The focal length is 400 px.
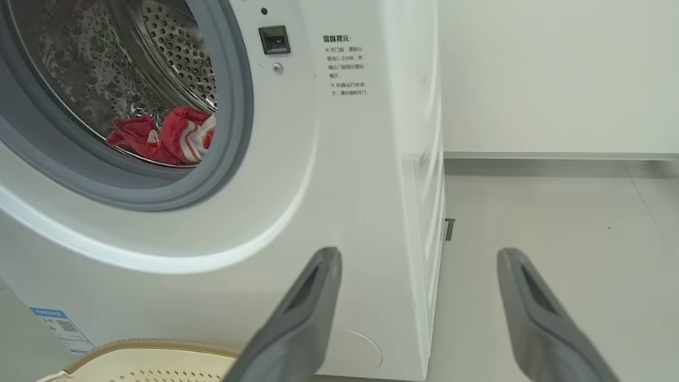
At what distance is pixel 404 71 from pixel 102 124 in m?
0.415

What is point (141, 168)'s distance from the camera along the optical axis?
48.3 cm

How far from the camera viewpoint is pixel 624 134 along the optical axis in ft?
2.621

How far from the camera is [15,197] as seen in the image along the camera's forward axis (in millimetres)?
498

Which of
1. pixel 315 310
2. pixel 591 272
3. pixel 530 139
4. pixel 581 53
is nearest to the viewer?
pixel 315 310

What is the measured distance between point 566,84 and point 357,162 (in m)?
0.663

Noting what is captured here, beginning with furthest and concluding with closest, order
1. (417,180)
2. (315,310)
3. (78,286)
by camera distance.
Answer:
(78,286), (417,180), (315,310)

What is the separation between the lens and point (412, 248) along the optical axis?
38.6 cm

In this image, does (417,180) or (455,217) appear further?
(455,217)

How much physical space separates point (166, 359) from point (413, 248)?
33.0 centimetres

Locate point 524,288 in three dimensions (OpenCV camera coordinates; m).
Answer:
(0.039, 0.021, 0.080)

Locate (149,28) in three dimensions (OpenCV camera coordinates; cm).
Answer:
(-30.5, -26.4, 71.9)

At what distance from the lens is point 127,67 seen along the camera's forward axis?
715mm

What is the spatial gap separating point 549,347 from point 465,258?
0.689 metres

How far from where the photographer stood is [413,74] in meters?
0.364

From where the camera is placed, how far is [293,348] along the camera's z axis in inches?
2.99

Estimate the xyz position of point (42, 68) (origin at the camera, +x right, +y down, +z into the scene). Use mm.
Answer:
(-331, -137, 505)

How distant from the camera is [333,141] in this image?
32.9 cm

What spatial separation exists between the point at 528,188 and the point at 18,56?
0.886m

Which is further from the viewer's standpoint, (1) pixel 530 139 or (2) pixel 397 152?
(1) pixel 530 139

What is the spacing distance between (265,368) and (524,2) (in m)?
0.839

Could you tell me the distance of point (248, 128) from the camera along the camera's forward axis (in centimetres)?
36.8
